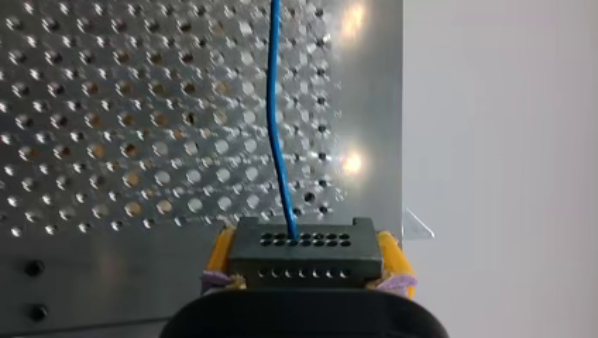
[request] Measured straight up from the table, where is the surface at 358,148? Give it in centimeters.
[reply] 1.6
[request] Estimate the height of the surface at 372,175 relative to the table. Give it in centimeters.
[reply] 1.7
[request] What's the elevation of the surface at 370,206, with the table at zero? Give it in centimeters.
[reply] 1.8
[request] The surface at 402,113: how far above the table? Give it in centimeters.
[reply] 0.0
